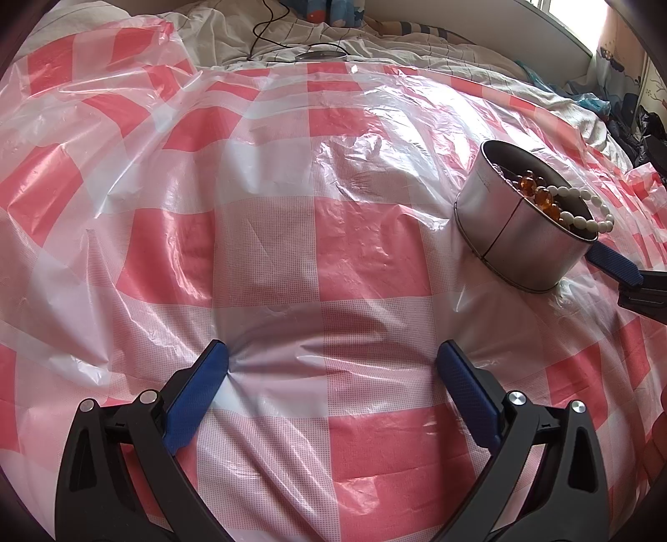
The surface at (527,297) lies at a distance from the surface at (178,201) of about 21 centimeters.
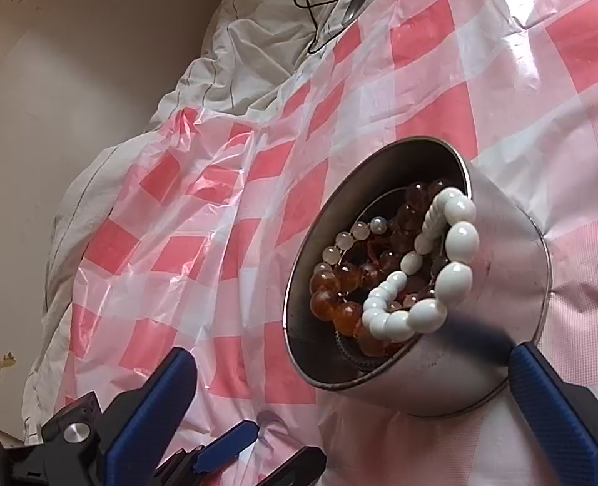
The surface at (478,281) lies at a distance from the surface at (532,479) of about 6 centimeters.
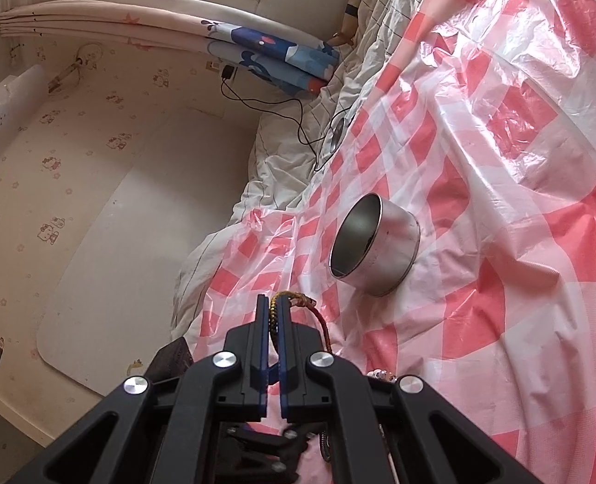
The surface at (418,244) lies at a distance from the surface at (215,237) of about 55 centimeters.
